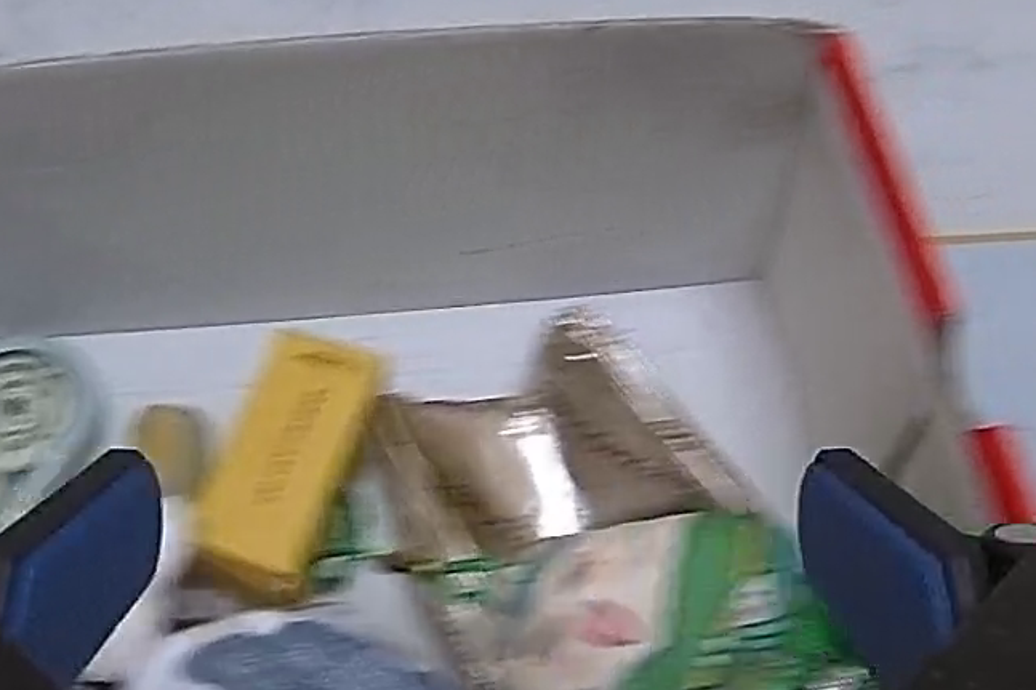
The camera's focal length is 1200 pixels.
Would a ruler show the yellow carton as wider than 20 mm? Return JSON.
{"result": true}
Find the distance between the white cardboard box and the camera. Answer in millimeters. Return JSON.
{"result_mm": 336}
